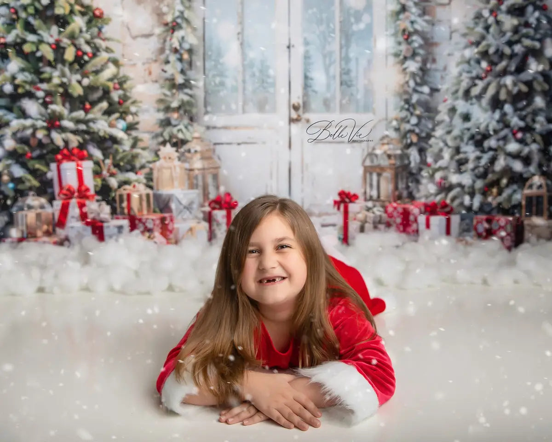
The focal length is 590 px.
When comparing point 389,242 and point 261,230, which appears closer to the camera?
point 261,230

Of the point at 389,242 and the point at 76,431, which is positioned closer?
the point at 76,431

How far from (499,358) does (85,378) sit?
113cm

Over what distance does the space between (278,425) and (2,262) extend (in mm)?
2174

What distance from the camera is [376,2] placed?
4.14m

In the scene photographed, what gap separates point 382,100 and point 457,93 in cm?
59

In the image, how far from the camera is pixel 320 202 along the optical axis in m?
4.29

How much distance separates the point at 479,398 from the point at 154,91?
356 centimetres

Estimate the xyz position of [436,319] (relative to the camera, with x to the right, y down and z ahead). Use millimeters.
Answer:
(573, 350, 2098)

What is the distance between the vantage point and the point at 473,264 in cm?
287

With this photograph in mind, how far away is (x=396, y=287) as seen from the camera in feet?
8.59

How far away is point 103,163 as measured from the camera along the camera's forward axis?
3801mm

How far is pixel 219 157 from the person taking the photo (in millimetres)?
4340

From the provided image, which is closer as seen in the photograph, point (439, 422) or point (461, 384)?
point (439, 422)

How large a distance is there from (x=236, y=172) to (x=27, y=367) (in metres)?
2.81

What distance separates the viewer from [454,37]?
4234 mm

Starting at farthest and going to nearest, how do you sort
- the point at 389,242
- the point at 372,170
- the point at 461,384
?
the point at 372,170, the point at 389,242, the point at 461,384

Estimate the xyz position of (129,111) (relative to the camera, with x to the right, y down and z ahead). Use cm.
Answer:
(-96, -72, 386)

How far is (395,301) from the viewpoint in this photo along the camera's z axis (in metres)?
2.26

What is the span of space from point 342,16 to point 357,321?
3.31m

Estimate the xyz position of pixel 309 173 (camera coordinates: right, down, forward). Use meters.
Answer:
(0.25, -0.34, 4.29)

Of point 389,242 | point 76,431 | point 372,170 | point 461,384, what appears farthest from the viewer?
point 372,170

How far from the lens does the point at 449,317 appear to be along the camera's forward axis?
2111mm
